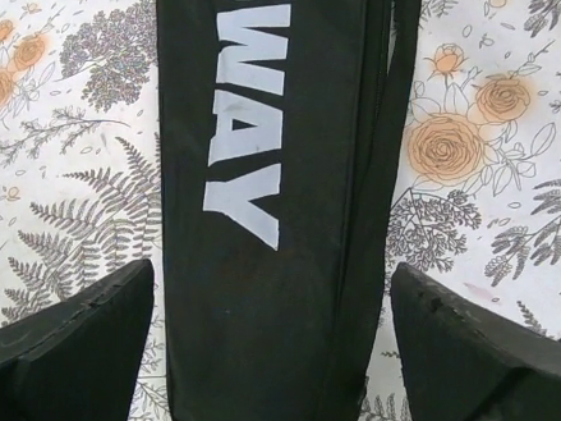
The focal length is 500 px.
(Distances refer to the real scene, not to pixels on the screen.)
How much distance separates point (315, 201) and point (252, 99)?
0.072 meters

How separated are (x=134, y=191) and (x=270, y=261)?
11.8 cm

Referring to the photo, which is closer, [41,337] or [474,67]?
[41,337]

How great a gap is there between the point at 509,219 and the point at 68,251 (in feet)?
0.830

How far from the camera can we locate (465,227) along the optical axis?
252 mm

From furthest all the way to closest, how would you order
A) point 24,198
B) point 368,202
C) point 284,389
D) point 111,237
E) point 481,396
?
point 24,198
point 111,237
point 368,202
point 284,389
point 481,396

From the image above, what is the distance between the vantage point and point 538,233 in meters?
0.243

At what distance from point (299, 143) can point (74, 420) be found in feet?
0.600

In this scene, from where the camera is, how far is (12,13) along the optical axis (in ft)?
1.284

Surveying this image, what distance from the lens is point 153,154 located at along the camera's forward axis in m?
0.313

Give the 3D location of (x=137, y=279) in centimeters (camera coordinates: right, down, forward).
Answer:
(-3.8, 1.8, 13.2)

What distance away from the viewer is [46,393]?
0.267 ft

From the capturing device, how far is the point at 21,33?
381 mm

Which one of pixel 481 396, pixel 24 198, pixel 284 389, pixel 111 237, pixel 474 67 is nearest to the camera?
pixel 481 396

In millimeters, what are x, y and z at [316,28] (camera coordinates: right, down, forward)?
(20, -103, 281)

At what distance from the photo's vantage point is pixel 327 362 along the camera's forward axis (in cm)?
21.5

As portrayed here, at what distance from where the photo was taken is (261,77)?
276 millimetres

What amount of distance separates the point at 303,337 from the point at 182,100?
161mm

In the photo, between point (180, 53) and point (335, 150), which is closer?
point (335, 150)

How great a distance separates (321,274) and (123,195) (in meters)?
0.147

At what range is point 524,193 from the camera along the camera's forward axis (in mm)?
250

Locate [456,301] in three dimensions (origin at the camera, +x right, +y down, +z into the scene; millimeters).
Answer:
(39, 20, 110)
